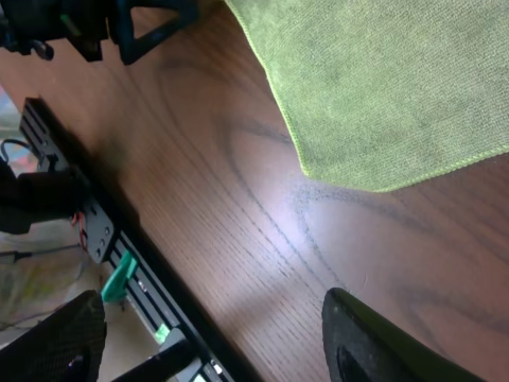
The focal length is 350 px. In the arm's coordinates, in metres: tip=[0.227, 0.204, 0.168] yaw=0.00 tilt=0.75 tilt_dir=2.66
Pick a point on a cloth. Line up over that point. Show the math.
Cloth: at (410, 80)
Spot straight below the gripper: (380, 220)
Error right in the picture ≈ 0.014 m
Error up in the picture ≈ 0.091 m
Picture right, in the arm's axes = (cos(yaw), sin(yaw)) = (cos(0.00), sin(0.00)) = (1.000, 0.000)
Picture up, in the arm's axes = (-sin(yaw), cos(yaw)) = (0.000, 1.000)
Move = error right × picture right + error up × picture up = 0.014 × (1.000, 0.000) + 0.091 × (0.000, 1.000) = (0.014, 0.091) m
New position = tip + move = (0.227, 0.204) + (0.014, 0.091) = (0.241, 0.295) m
Distance to move = √(0.014² + 0.091²) = 0.092 m
Already lined up (within 0.02 m)? 0.092 ≥ 0.02, so no
